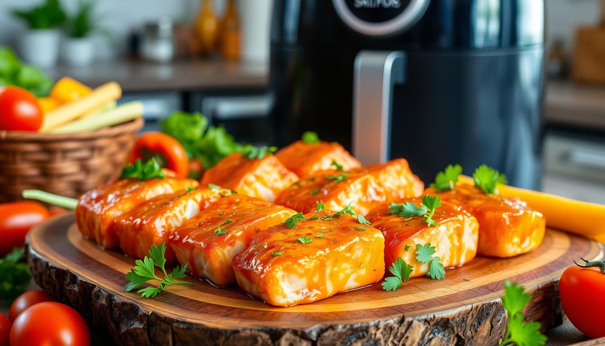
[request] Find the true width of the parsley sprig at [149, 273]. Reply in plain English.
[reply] 33 millimeters or so.
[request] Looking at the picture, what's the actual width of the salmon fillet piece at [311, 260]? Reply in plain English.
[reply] Around 41 millimeters across.
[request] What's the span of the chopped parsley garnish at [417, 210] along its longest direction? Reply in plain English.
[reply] It comes to about 29 millimeters.
